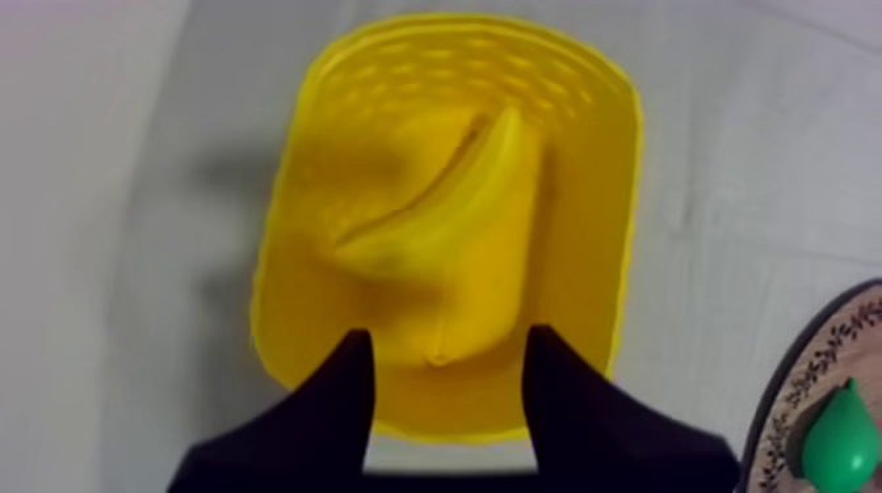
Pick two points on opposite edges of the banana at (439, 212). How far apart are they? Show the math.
Physical size ≈ 14.6 cm
Opposite edges: (363, 275), (521, 146)
Size in the image = √((521 − 363)² + (275 − 146)²) = 204 px
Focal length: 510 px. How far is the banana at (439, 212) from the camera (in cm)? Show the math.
Depth = focal length × physical size / size in the image = 510 × 14.6 / 204 = 36.5 cm
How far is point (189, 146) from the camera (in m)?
0.395
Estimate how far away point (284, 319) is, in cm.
27.7
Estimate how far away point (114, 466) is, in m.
0.371
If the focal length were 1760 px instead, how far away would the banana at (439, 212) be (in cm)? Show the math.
Depth = focal length × physical size / size in the image = 1760 × 14.6 / 204 = 126.0 cm
